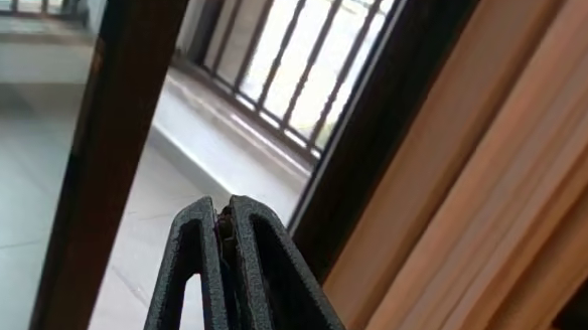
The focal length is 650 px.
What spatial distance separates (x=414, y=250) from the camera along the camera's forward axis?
1.353m

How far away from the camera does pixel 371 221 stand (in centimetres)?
136.7

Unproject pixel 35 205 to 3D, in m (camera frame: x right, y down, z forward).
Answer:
(-0.274, 0.042, 0.656)

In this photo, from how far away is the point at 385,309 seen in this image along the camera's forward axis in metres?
1.402

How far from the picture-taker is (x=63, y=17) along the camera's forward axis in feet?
1.820

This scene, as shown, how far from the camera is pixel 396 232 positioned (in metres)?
1.348

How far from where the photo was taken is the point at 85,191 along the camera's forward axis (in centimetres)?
65.2

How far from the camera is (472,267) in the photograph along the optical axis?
4.318 feet

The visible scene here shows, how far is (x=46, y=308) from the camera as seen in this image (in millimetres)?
733

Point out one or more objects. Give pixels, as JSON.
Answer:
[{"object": "cream curtain", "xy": [532, 173]}]
